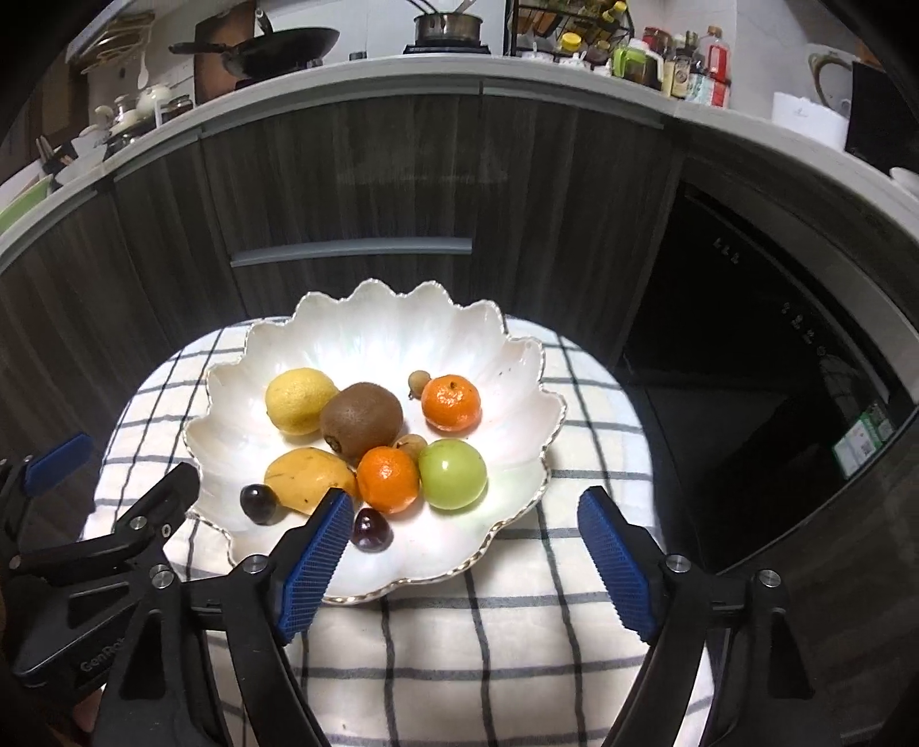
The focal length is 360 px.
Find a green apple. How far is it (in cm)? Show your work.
Position in the image: (451, 468)
Edges: (446, 438), (459, 507)
Size in the image = √((459 - 446)² + (507 - 438)²) = 70 px
True size ≈ 4.7 cm
Distance = focal length · true size / size in the image = 360 · 4.7 / 70 = 24.2 cm
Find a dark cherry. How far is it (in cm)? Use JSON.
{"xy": [371, 532], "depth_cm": 21.5}
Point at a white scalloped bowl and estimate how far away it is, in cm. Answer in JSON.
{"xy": [374, 335], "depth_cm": 34.2}
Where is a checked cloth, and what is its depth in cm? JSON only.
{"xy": [518, 652], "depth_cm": 18.5}
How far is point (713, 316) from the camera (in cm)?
48.5
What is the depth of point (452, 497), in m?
0.226
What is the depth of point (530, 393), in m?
0.270
